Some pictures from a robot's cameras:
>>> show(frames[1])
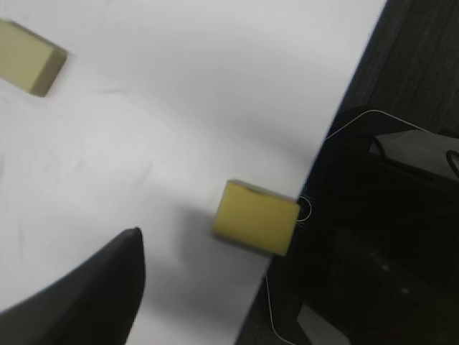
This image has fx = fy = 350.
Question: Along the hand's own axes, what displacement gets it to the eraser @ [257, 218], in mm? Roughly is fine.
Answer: Right by 9 millimeters, up by 0 millimeters and forward by 23 millimeters.

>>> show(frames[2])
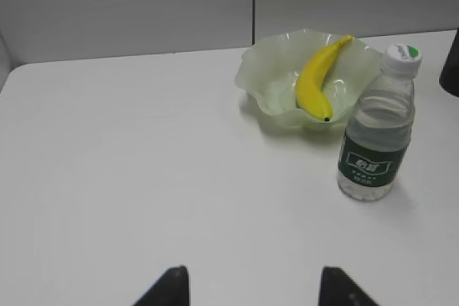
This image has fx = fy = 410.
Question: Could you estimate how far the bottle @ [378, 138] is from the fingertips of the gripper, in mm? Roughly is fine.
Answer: 316 millimeters.

